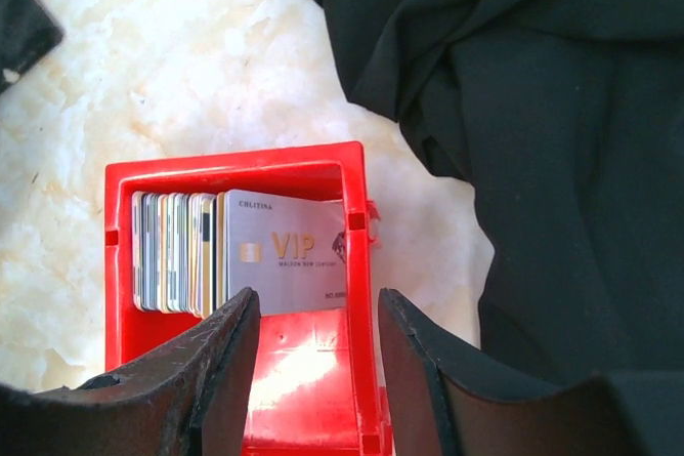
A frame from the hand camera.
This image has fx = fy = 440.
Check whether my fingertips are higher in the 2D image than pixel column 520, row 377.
Yes
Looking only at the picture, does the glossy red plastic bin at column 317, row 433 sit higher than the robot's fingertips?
No
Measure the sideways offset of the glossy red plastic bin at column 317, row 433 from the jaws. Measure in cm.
Left: 0.4 centimeters
